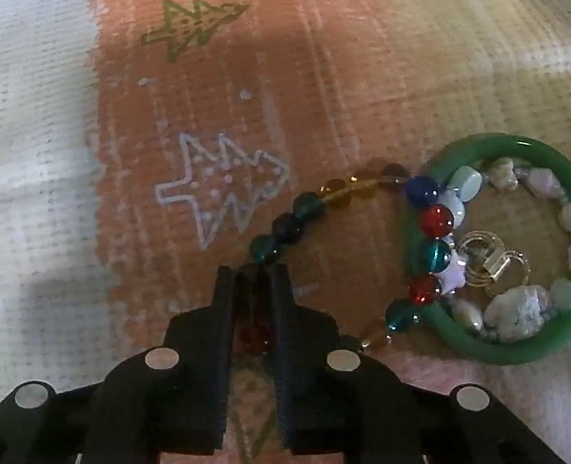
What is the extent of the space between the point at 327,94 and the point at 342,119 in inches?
0.41

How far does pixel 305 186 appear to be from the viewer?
12.8 cm

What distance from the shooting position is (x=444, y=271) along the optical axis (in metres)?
0.117

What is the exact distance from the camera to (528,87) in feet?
0.423

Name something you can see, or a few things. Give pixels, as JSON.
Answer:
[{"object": "multicolour bracelet", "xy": [354, 229]}, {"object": "green bangle", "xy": [514, 249]}]

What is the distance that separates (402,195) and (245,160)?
0.050 m

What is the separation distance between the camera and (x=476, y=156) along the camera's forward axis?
12.5cm

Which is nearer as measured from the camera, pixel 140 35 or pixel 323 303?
pixel 323 303

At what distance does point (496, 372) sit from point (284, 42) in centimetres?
13.1

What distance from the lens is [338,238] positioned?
124 mm

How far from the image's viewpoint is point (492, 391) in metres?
0.112

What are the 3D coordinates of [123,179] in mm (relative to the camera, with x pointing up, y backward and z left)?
(16, -129, 53)

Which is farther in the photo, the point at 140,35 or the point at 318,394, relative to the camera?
the point at 140,35

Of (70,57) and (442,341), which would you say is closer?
(442,341)

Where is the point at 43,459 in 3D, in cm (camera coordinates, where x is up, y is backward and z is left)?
(-3.7, -5.0, 3.6)

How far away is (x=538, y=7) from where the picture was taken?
135 mm

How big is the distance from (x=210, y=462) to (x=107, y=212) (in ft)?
0.276

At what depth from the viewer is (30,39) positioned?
0.470 ft
